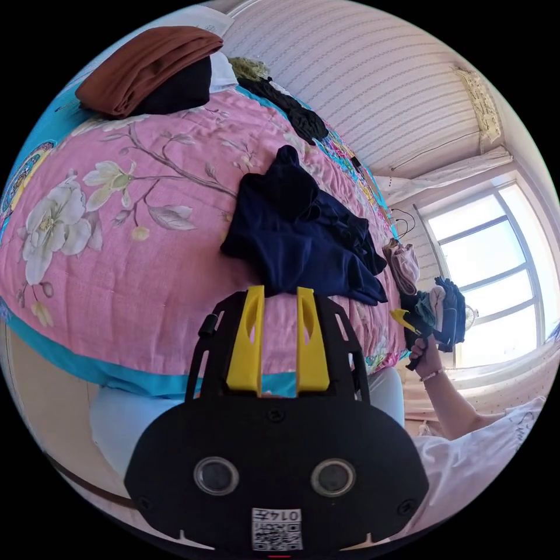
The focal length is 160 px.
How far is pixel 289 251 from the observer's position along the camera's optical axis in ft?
0.735

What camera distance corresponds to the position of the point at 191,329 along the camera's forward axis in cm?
15.2

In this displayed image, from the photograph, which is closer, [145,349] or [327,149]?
[145,349]

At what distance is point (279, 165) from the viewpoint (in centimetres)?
24.7

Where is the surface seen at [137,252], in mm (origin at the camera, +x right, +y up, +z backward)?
(-144, 33, -124)

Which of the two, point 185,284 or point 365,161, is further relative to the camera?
point 365,161

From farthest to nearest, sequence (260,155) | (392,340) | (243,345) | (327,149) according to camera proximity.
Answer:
(327,149) > (392,340) > (260,155) > (243,345)

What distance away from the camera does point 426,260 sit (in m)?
1.422

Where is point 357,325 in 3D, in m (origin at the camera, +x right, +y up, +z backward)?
(0.177, -0.093, -0.352)

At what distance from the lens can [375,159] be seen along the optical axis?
4.727ft

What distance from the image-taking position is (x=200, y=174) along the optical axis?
182mm

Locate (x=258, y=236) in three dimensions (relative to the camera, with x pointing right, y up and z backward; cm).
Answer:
(-3.0, 6.3, -20.3)

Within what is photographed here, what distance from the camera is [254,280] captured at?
20.8cm

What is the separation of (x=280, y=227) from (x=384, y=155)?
2.200 m

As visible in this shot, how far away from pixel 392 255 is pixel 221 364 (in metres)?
0.870

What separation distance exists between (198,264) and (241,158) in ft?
0.726

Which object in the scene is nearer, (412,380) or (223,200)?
(223,200)

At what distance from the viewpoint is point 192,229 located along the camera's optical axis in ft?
0.550

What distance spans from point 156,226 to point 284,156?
0.300 meters

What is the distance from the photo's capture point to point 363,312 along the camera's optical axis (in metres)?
0.387

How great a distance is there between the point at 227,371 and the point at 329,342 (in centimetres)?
5.1

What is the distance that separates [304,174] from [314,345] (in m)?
0.263

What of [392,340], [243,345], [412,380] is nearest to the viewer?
[243,345]
